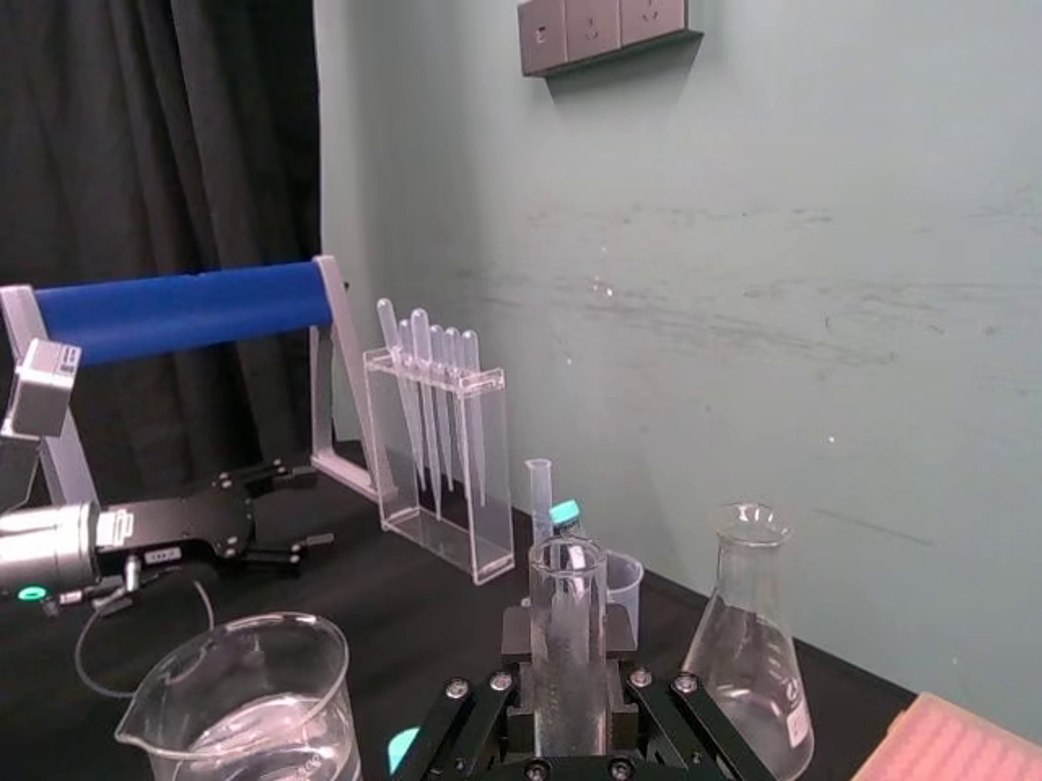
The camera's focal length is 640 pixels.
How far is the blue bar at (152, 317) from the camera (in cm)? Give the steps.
Physical size ≈ 26.3 cm
Endpoints: (48, 329), (326, 299)
Apparent size = sqrt((326 - 48)^2 + (329 - 299)^2) = 280 px
Distance = focal length * physical size / apparent size = 640 * 26.3 / 280 = 60.1 cm
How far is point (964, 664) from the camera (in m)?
0.652
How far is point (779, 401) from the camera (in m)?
0.744
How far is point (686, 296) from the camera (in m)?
0.814
